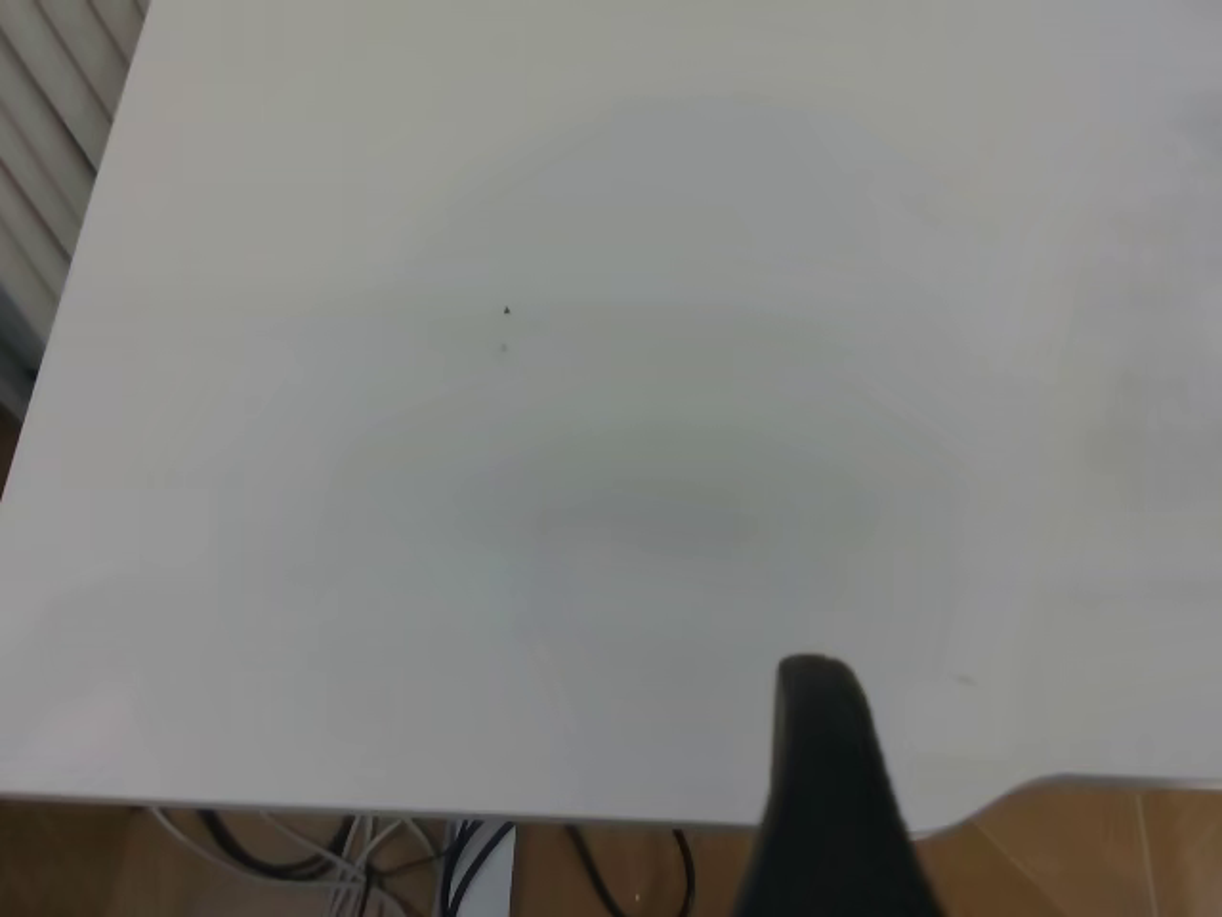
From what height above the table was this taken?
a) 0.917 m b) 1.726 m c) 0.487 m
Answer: c
